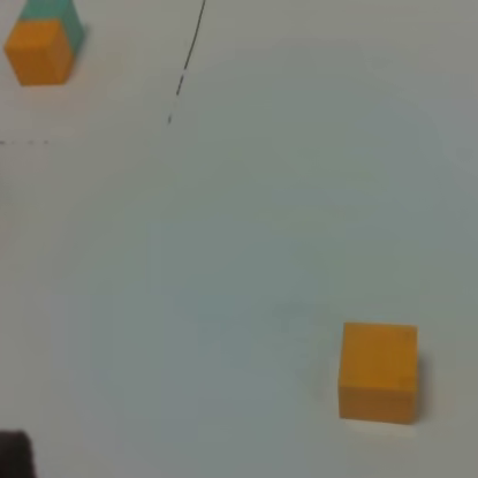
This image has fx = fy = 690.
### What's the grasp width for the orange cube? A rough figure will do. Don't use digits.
Four centimetres

